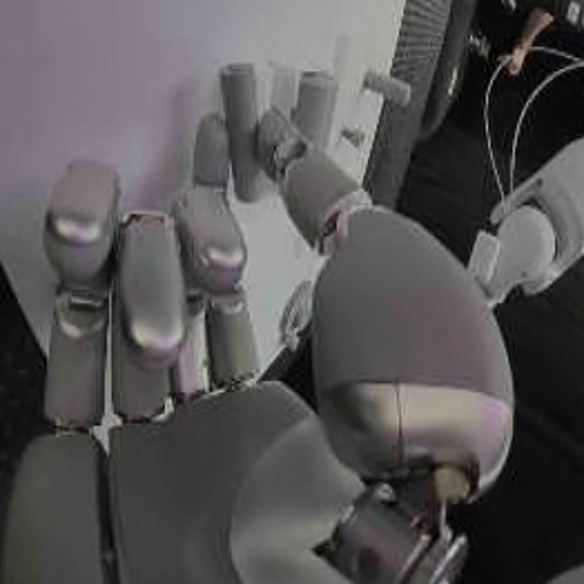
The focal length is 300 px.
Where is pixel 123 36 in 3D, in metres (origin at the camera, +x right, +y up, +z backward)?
(-0.058, 0.069, -0.076)

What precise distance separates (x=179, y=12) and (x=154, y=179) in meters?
0.06

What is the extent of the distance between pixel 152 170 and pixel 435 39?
612mm

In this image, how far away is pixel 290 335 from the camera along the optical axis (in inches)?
14.35

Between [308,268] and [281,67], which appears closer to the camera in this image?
[281,67]

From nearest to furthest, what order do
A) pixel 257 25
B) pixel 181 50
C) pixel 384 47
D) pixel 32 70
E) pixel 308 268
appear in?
pixel 32 70 → pixel 181 50 → pixel 257 25 → pixel 384 47 → pixel 308 268

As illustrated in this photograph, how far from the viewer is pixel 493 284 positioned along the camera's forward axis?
353mm

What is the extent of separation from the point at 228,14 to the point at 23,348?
0.15m

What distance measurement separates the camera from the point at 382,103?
1.132 ft

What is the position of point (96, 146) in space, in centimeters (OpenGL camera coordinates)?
(-7.2, 4.0, -8.9)

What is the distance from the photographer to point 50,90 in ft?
0.21

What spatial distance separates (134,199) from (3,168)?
57mm

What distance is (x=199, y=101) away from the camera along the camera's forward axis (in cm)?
11.8

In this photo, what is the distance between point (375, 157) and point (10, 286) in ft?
1.47

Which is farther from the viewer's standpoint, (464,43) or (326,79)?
(464,43)

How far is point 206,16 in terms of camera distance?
3.84 inches

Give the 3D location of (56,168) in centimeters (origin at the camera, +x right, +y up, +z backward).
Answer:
(-8.2, 3.1, -8.0)

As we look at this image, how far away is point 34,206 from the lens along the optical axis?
7.8 cm

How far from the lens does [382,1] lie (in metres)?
0.22

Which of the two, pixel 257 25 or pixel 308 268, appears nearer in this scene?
pixel 257 25

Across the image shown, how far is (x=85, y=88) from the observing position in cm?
7.4

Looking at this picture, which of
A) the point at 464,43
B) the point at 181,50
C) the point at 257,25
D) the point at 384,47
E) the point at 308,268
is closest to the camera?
the point at 181,50
